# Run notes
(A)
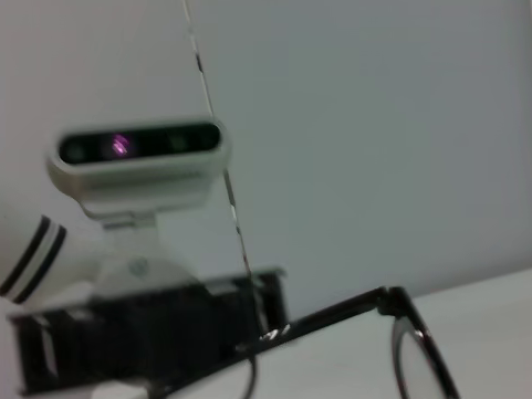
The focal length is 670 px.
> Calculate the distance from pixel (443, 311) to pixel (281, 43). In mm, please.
They're about 382 mm apart.
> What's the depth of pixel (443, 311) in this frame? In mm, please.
About 808 mm.
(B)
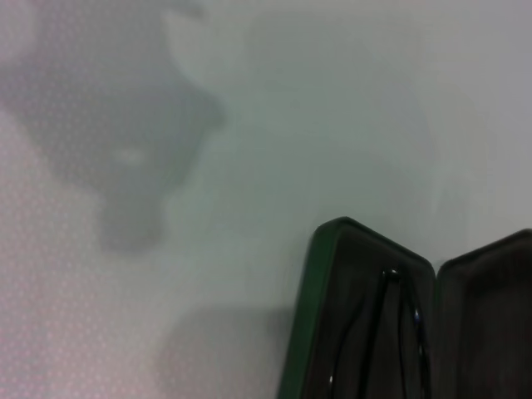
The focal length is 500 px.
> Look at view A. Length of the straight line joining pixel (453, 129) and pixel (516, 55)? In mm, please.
Estimated: 127 mm.
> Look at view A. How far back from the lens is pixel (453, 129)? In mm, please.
Somewhere near 890 mm.
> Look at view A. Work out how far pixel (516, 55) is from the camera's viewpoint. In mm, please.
The camera is 882 mm from pixel (516, 55).
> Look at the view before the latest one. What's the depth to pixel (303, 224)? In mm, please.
Around 876 mm.
